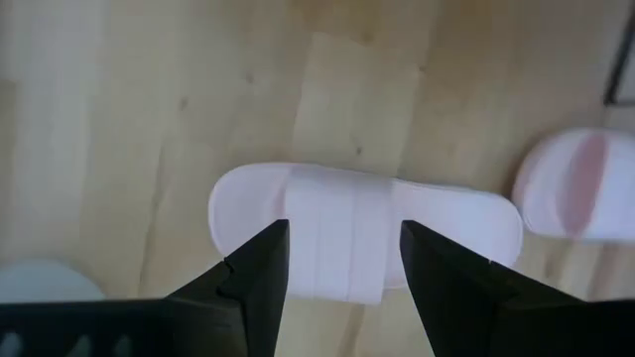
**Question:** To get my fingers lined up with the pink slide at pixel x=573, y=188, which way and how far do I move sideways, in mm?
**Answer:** right 202 mm

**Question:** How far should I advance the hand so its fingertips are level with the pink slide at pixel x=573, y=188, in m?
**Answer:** around 0.152 m

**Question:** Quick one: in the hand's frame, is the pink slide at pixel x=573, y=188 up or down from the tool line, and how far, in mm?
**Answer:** down 41 mm

